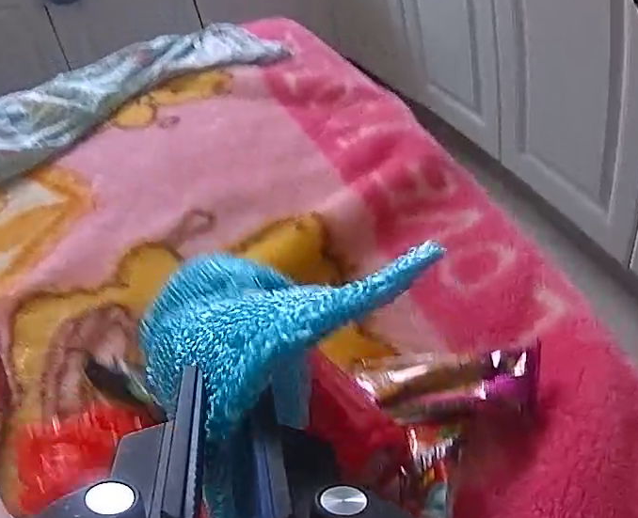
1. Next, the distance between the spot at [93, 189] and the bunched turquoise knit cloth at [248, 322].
0.353 m.
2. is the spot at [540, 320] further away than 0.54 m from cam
No.
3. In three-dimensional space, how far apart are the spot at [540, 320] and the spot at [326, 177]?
0.180 m.
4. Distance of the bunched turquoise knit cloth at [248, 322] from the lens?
0.123 m.
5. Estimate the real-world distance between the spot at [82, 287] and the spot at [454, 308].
0.219 m.
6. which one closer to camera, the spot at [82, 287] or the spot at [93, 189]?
The spot at [82, 287].
